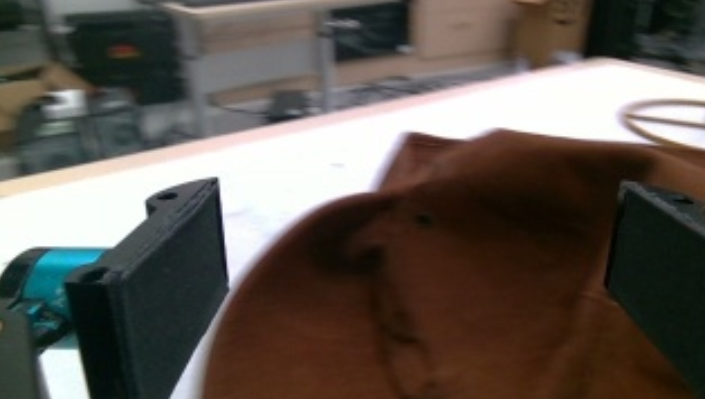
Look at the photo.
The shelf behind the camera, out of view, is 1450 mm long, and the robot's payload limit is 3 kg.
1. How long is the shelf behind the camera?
The shelf behind the camera is 1450 mm long.
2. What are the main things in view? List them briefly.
Brown fabric, white table, black gripper fingers, cardboard boxes
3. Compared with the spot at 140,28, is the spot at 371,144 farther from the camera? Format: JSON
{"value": false}
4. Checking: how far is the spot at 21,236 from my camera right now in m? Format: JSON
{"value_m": 0.358}
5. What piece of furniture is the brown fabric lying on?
Table
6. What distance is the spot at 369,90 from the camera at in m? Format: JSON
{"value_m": 2.922}
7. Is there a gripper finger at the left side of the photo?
Yes, there is a black gripper finger on the left side.
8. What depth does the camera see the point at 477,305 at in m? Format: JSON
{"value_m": 0.222}
